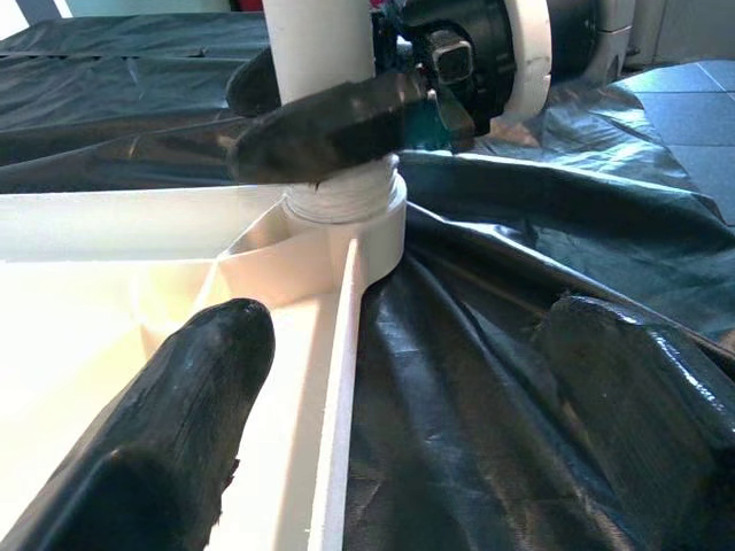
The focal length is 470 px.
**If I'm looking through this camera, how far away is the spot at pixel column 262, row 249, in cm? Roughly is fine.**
18 cm

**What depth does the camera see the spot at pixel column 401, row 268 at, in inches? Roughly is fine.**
8 in

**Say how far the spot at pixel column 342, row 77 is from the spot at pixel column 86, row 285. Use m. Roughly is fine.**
0.13 m

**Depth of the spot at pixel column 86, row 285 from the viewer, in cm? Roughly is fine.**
19 cm

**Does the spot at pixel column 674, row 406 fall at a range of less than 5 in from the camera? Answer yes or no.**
yes

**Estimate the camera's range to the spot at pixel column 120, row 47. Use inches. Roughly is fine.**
18 in

